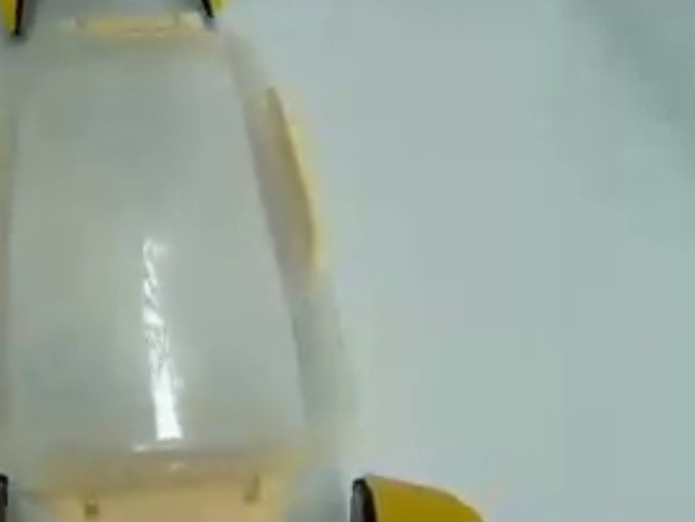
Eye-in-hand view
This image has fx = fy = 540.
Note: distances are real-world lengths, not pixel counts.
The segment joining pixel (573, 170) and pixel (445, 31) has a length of 104 millimeters.
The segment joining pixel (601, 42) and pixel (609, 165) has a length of 147 millimeters.
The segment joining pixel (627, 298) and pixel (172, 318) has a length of 206 millimeters.
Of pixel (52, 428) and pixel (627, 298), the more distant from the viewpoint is pixel (627, 298).
